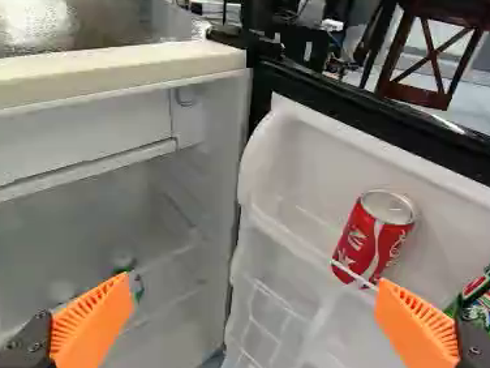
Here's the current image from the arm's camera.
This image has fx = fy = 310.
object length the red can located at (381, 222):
10 centimeters.
